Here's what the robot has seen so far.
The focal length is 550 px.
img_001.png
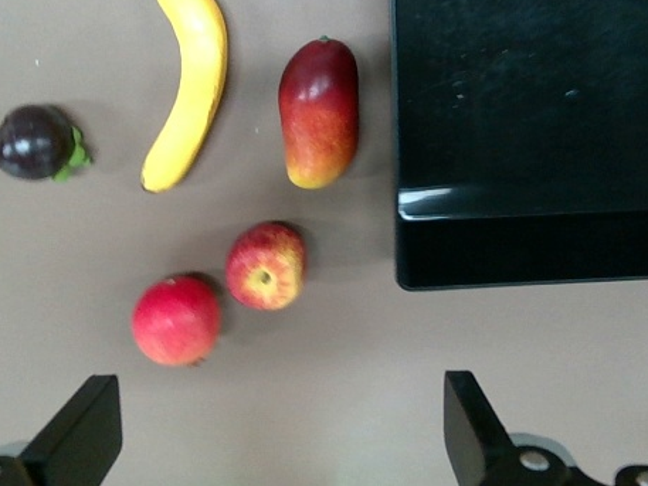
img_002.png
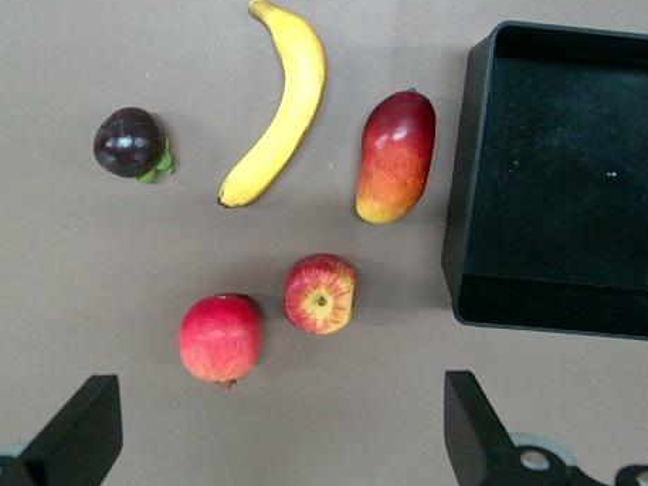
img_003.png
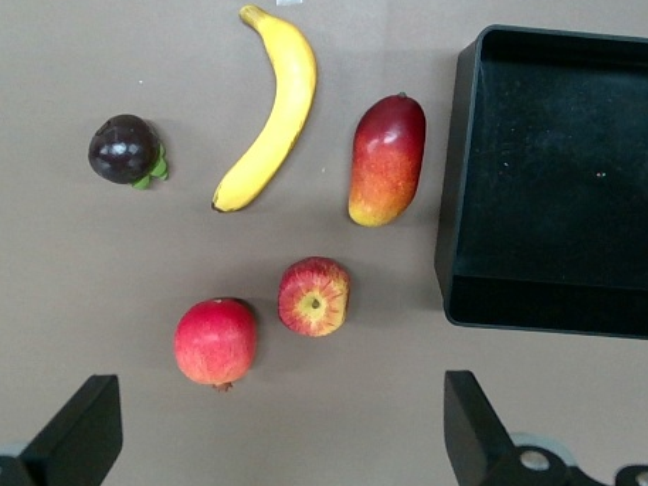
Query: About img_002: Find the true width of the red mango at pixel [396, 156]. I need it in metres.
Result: 0.062 metres.
